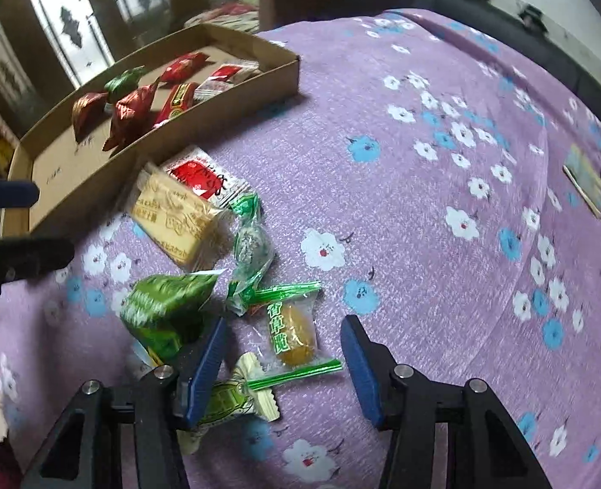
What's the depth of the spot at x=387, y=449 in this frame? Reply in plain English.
It's roughly 3.8 inches from the lens.
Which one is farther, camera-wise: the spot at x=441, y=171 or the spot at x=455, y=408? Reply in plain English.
It would be the spot at x=441, y=171.
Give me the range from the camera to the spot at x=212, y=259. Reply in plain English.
The camera is 5.6 inches from the spot at x=212, y=259.
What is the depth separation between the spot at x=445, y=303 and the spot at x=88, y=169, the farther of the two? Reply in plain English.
The spot at x=88, y=169 is farther by 1.9 inches.
